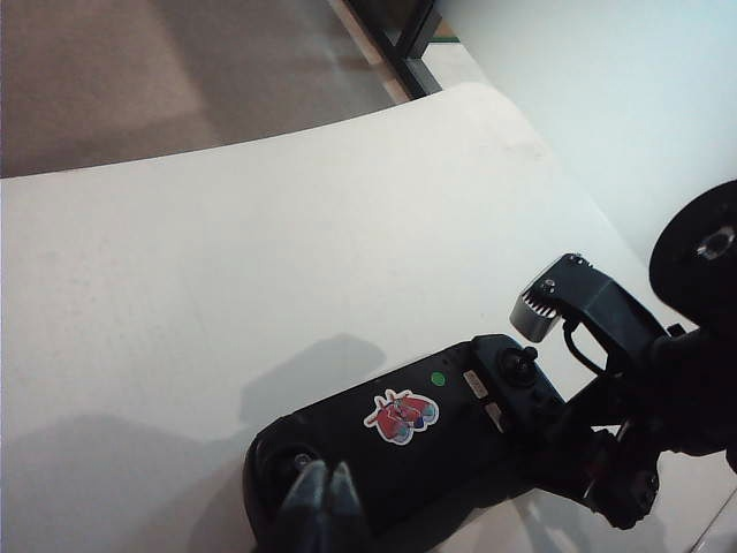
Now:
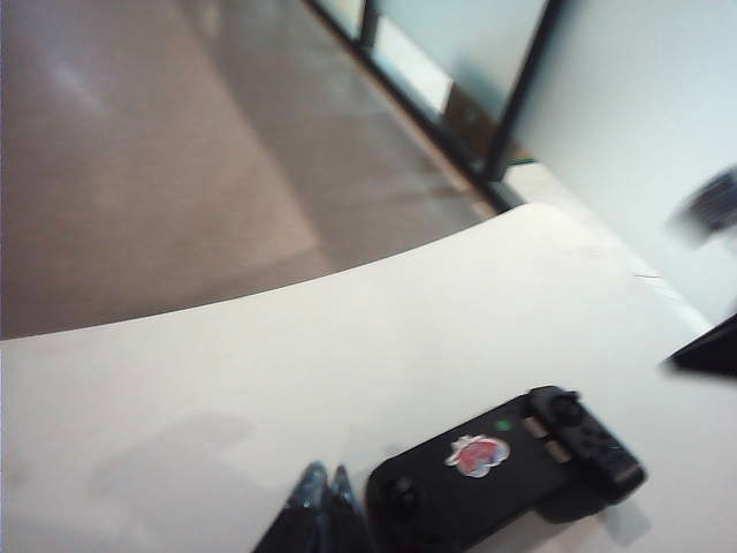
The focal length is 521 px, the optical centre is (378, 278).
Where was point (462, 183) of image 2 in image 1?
[373, 56]
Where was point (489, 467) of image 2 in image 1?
[415, 432]
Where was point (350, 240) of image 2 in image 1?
[242, 107]
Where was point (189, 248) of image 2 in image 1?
[31, 94]
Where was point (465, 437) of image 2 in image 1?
[391, 390]
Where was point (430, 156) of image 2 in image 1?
[341, 16]
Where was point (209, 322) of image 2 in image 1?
[16, 215]
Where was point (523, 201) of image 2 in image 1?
[439, 86]
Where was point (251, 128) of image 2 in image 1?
out of view
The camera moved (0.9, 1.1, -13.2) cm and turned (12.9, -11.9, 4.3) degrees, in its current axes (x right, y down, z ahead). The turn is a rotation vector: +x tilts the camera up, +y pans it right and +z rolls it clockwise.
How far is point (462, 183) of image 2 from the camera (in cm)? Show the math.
Match in image 1: (373, 56)
Lens distortion: small
Corrected for the turn = (373, 56) rotated by (-12.9, 11.9, -4.3) degrees = (468, 179)
Parallax in x = 468 − 462 = 6 px, too small to triangulate
Estimated depth ≈ 203.7 cm
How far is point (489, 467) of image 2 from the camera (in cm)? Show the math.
Match in image 1: (415, 432)
Lens distortion: small
Corrected for the turn = (415, 432) rotated by (-12.9, 11.9, -4.3) degrees = (555, 573)
Parallax in y = 573 − 467 = 106 px
Pixels from centre = 573 − 278 = 295 px
Depth = (focal length × move down − pixels from centre × move ahead) ÷ parallax = (521 × 1.1 − 295 × (-13.2)) ÷ 106 = (573.1 − (-3894)) ÷ 106 = 4467.1 ÷ 106 = 42.1 cm
